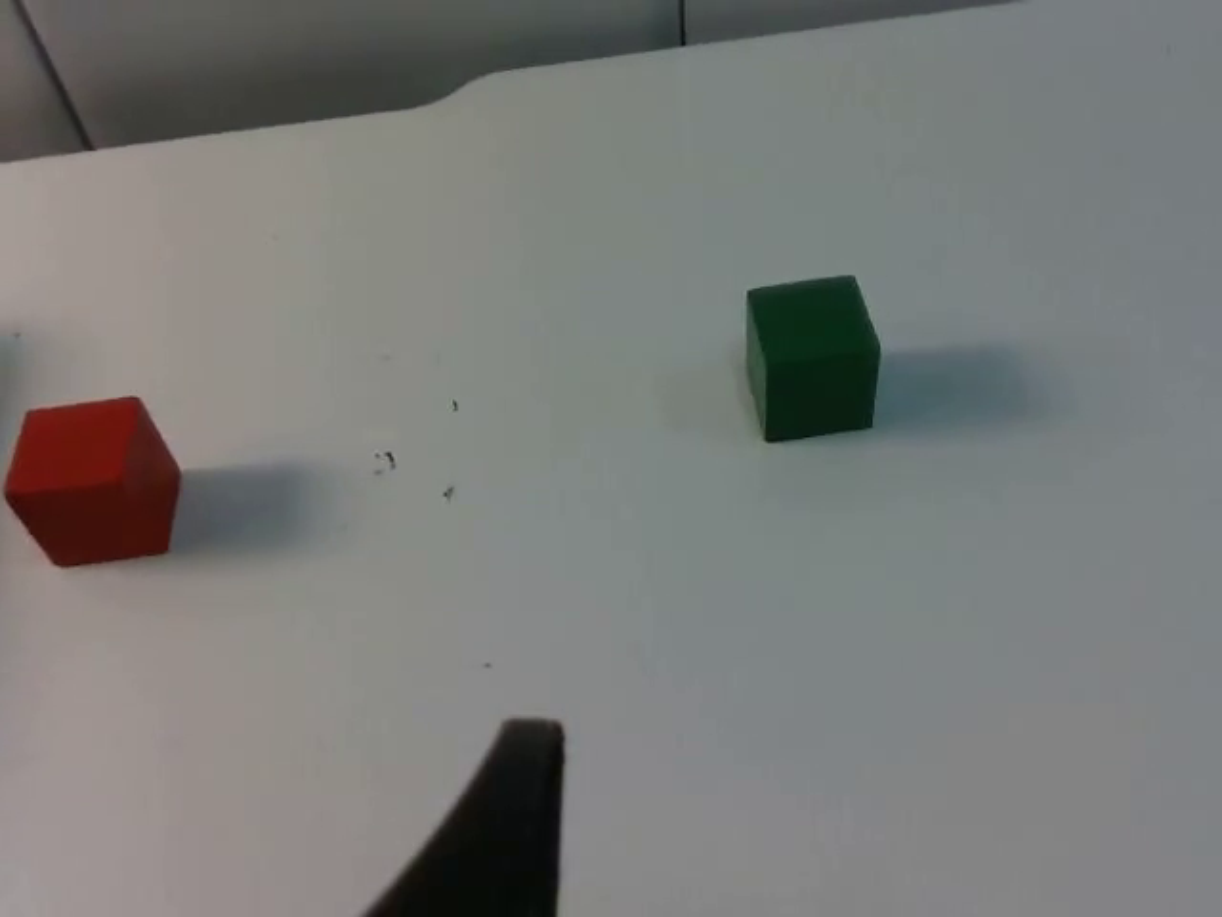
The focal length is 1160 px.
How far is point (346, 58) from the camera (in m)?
0.773
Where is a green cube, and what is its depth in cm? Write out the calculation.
Pixel: (812, 358)
Edges: (801, 280), (825, 433)
Span in pixels = √((825 − 801)² + (433 − 280)²) = 155 px
Actual span ≈ 6.9 cm
Distance = focal length × actual span ÷ span in pixels = 1160 × 6.9 ÷ 155 = 51.6 cm
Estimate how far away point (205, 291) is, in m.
0.635
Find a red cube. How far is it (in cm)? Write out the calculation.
Pixel: (94, 480)
Edges: (82, 404), (102, 561)
Span in pixels = √((102 − 82)² + (561 − 404)²) = 158 px
Actual span ≈ 6.9 cm
Distance = focal length × actual span ÷ span in pixels = 1160 × 6.9 ÷ 158 = 50.7 cm
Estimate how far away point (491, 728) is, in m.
0.443
